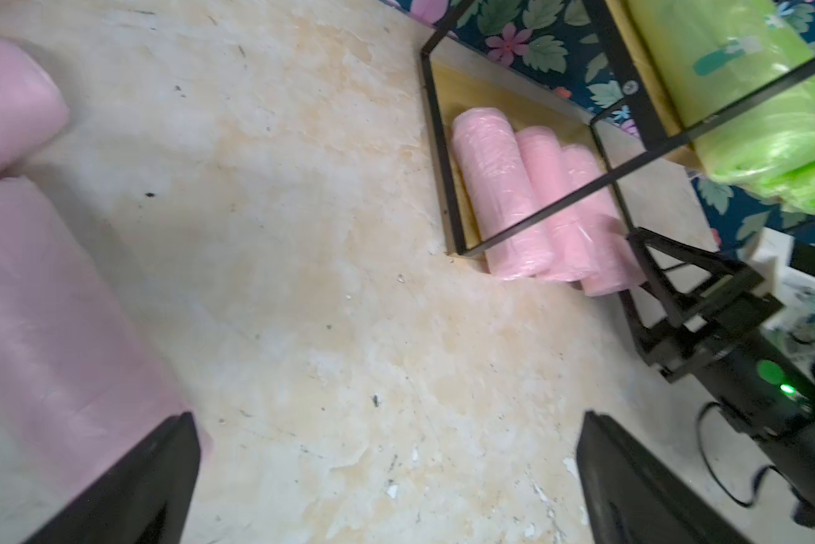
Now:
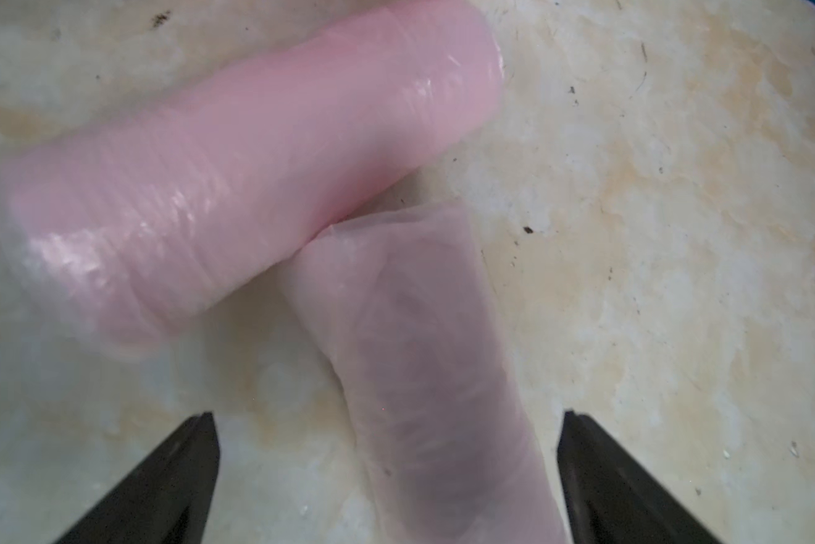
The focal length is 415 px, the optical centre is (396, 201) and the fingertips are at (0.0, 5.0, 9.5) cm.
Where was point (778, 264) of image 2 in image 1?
[374, 169]
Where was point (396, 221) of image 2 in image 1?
out of view
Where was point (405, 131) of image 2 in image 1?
out of view
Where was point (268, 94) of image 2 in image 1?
out of view
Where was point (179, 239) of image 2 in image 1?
out of view
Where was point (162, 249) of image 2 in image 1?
out of view
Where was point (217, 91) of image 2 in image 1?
out of view
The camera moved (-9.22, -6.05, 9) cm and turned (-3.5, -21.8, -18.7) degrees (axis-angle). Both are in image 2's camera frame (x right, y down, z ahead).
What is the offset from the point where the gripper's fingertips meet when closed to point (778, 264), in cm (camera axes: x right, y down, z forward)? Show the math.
Match in image 1: (374, 169)
Lens distortion: small
With the camera's turn undone = (374, 169) rotated by (3.5, 21.8, 18.7) degrees = (551, 162)
Shift in x = 551 − 778 = -227 px
Pixels from centre = 551 − 396 = 155 px
Depth = (focal length × move right − pixels from centre × move ahead) / shift = (415 × (-9.22) − 155 × 9) / (-227) = (-3826.3 − 1395) / (-227) = -5221.3 / (-227) = 23.0 cm
Right of the camera ≈ 21.3 cm
Down from the camera ≈ 3.3 cm
Offset = (right, down, depth) − fingertips = (21.3, 3.3, 23.0) − (0.0, 5.0, 9.5) = (21.3, -1.7, 13.5) cm
Would the fingertips close on that exact spot? no
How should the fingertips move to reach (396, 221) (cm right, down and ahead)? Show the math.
Match in image 1: out of view, so can't triangulate
Depth by eye ≈ 11.3 cm
Right of the camera = (x − centre x) × depth / focal length = (396 − 396) × 11.3 / 415 = 0.0 cm
Down from the camera = (y − centre y) × depth / focal length = (221 − 201) × 11.3 / 415 = 0.5 cm
Offset = (right, down, depth) − fingertips = (0.0, 0.5, 11.3) − (0.0, 5.0, 9.5) = (0.0, -4.5, 1.8) cm
Would the fingertips close on that exact spot? no
